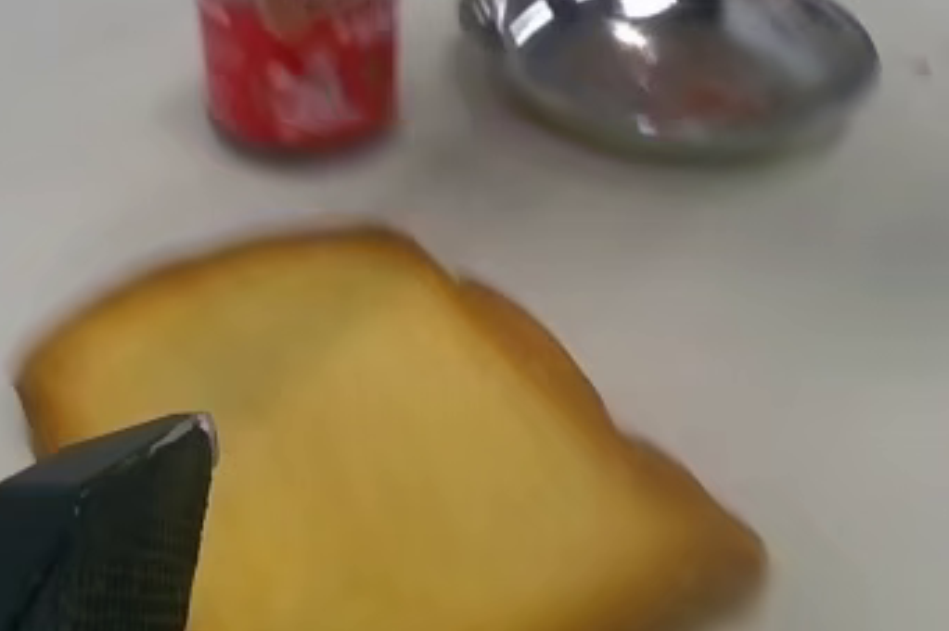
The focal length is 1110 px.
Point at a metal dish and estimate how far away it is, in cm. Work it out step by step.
Pixel: (672, 45)
Opposite edges: (465, 35), (878, 73)
Size in pixels = sqrt((878 - 465)**2 + (73 - 35)**2) = 415 px
Real size ~ 13.7 cm
Distance from the camera = focal length * real size / size in pixels = 1110 * 13.7 / 415 = 36.6 cm
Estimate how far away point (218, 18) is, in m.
0.306
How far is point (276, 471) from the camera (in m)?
0.218
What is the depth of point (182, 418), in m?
0.100
